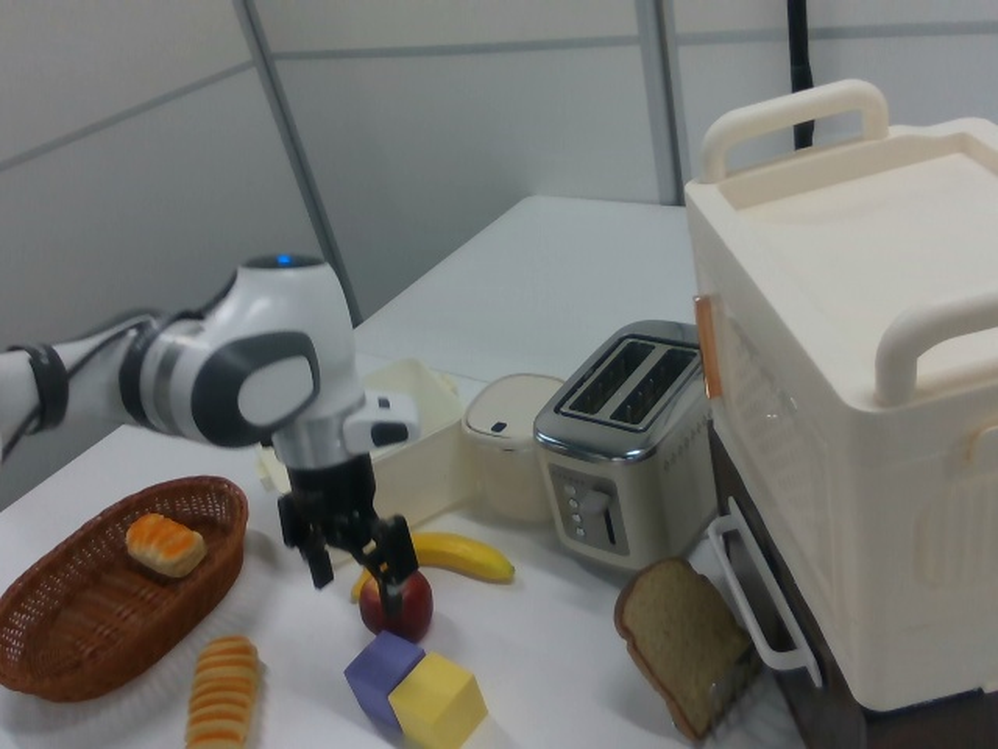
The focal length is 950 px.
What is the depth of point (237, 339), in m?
0.711
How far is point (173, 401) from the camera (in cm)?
70.6
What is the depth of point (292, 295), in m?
0.746
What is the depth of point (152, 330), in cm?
74.6
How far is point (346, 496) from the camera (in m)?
0.835
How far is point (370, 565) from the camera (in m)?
0.861
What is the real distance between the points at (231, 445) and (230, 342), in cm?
7.9
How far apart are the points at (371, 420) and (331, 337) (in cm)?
8.4
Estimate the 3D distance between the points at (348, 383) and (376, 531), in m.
0.143
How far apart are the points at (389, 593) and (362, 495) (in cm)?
10.2
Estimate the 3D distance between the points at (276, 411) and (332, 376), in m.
0.076
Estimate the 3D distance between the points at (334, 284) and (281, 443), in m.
0.146
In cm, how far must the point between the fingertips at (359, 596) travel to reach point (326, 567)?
4.8
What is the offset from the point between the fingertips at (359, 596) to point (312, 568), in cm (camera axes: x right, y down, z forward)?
-4.6, -2.6, 0.5
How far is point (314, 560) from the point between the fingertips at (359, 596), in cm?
5.6
